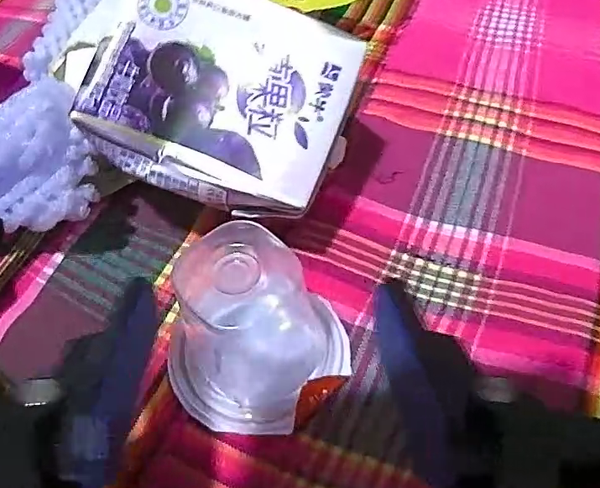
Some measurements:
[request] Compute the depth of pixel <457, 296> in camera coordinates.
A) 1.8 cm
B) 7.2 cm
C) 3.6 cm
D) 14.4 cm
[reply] D) 14.4 cm
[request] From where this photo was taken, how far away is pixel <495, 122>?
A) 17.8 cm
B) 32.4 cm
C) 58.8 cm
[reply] A) 17.8 cm
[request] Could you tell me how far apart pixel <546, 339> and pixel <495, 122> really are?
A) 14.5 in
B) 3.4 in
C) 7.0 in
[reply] B) 3.4 in
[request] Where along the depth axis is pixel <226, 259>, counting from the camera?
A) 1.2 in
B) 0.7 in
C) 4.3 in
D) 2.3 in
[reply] C) 4.3 in
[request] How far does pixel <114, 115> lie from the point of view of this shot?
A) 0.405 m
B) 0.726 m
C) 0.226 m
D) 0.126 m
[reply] D) 0.126 m
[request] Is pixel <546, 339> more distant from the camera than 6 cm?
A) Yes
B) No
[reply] A) Yes
